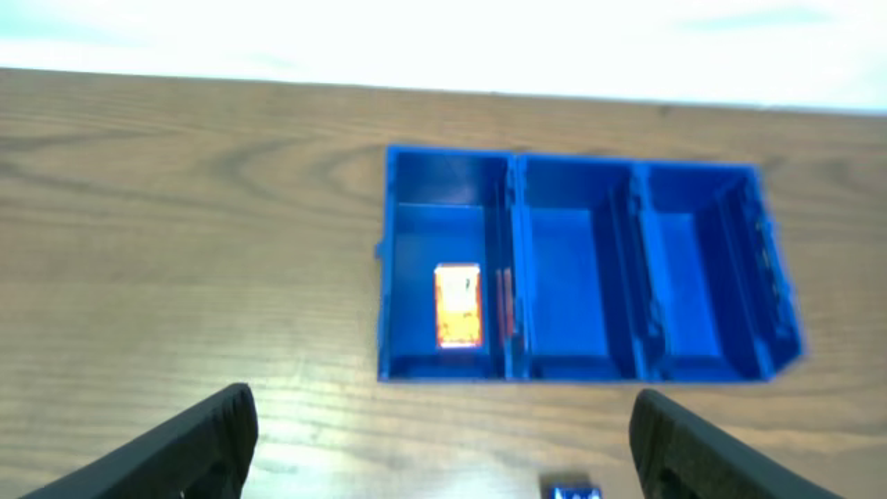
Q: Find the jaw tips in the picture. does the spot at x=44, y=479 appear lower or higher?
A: lower
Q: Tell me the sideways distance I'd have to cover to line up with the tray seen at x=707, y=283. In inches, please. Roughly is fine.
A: 9 inches to the right
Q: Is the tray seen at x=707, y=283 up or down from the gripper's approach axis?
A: down
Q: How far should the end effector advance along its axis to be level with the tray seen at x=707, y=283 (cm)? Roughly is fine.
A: 29 centimeters
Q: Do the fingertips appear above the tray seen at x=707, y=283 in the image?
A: no
